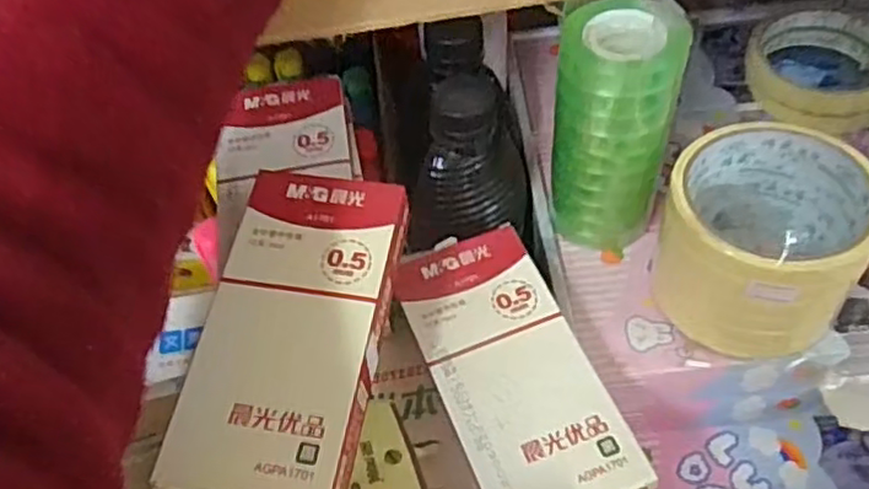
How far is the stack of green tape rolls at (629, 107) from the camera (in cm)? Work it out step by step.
Endpoints: (632, 0), (606, 252)
True span ~ 12.7 cm
Span in the image = sqrt((632 - 606)**2 + (252 - 0)**2) = 253 px
Focal length ~ 730 px
Depth = focal length * true span / span in the image = 730 * 12.7 / 253 = 36.6 cm
